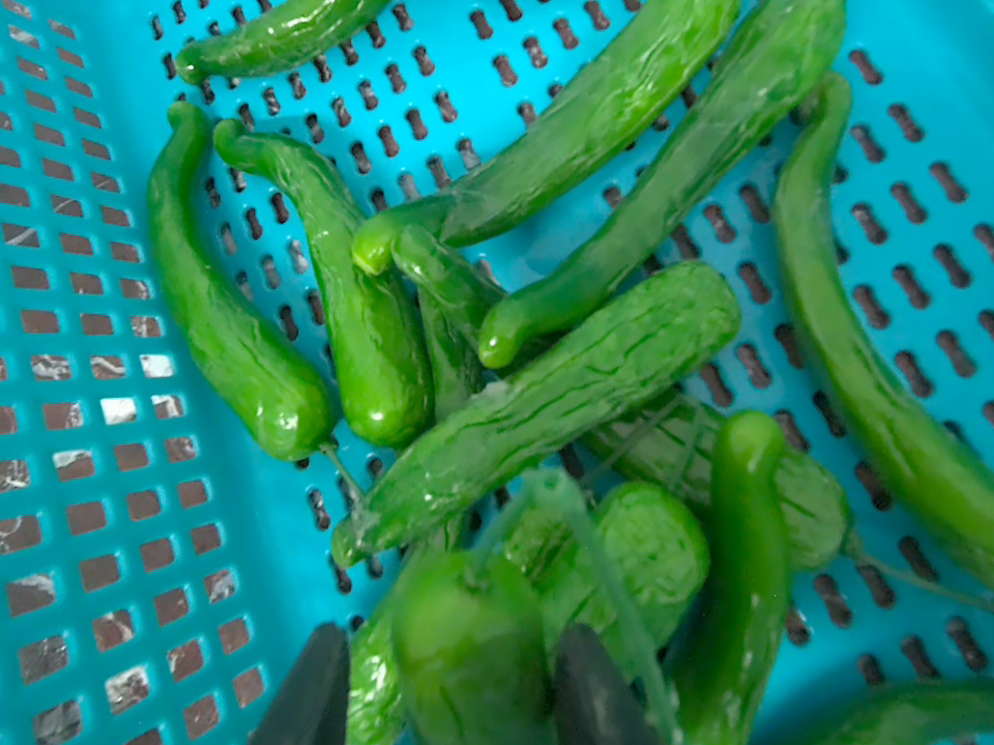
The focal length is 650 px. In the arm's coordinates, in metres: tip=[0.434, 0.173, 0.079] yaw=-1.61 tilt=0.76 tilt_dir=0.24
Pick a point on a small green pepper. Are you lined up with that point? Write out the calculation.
Small green pepper: at (468, 681)
Spot straight below the gripper: (451, 659)
Error right in the picture ≈ 0.005 m
Error up in the picture ≈ 0.000 m
Picture right, in the arm's axes = (cos(yaw), sin(yaw)) = (cos(-1.61), sin(-1.61)) = (-0.039, -0.999)
Picture up, in the arm's axes = (-sin(yaw), cos(yaw)) = (0.999, -0.039)
Move = error right × picture right + error up × picture up = 0.005 × (-0.039, -0.999) + 0.000 × (0.999, -0.039) = (0.000, -0.005) m
Goal = tip + move = (0.434, 0.173) + (0.000, -0.005) = (0.434, 0.168) m
Length of the move = √(0.000² + (-0.005)²) = 0.005 m
Lined up (within 0.02 m)? 0.005 < 0.02, so yes
